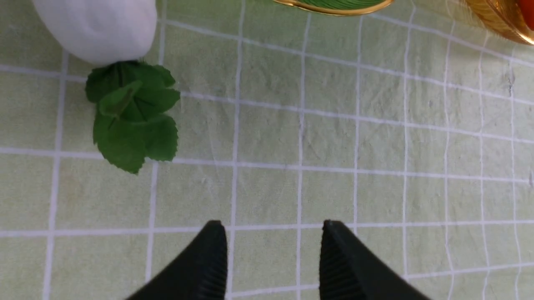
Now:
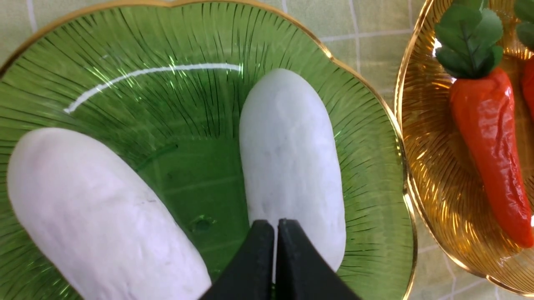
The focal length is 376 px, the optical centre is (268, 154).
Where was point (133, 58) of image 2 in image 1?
out of view
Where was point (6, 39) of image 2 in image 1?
out of view
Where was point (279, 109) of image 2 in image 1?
out of view
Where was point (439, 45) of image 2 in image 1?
out of view
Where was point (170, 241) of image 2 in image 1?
out of view
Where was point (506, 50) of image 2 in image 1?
out of view
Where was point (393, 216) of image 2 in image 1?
out of view
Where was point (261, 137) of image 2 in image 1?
out of view
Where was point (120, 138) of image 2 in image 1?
out of view
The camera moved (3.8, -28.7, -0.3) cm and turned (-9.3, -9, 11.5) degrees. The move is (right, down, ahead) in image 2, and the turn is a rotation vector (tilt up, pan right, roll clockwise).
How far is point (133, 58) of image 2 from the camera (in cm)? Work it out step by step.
Same point in image 1: out of view, so can't triangulate
Estimated depth ≈ 18.5 cm
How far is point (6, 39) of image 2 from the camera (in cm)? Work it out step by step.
Same point in image 1: out of view, so can't triangulate
Estimated depth ≈ 19.9 cm
